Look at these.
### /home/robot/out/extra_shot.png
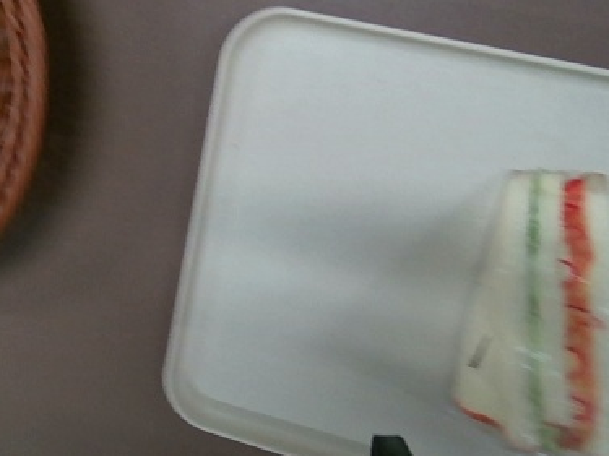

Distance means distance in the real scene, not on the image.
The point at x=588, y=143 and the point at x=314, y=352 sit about 19.2 cm from each other.
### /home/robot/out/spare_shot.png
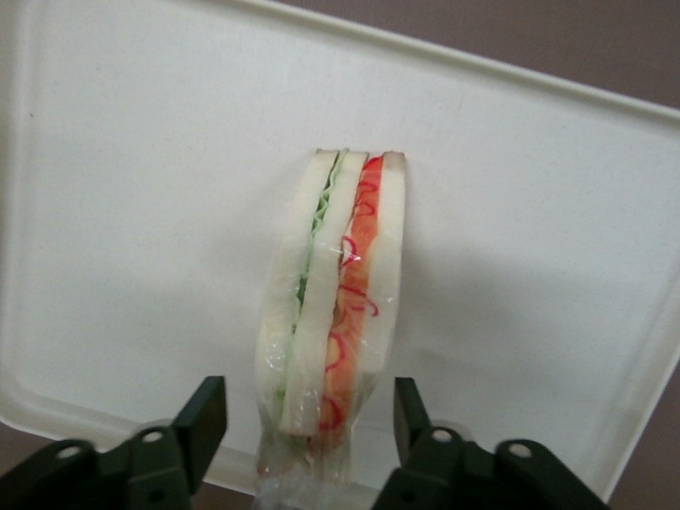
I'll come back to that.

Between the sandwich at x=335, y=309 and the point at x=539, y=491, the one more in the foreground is the point at x=539, y=491.
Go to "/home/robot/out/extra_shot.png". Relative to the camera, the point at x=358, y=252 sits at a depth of 37.4 cm.
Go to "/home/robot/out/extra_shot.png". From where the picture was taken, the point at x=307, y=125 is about 36.1 cm away.
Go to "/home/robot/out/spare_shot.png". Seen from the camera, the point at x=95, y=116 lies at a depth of 21.7 cm.
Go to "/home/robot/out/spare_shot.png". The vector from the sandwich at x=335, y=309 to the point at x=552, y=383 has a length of 15.1 cm.
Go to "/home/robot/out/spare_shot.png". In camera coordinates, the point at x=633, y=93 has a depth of 19.6 cm.
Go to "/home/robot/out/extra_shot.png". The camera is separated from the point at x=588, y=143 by 34.5 cm.
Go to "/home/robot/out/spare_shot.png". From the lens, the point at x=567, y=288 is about 21.9 cm away.
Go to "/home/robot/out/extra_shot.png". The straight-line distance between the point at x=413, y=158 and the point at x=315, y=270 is 8.6 cm.
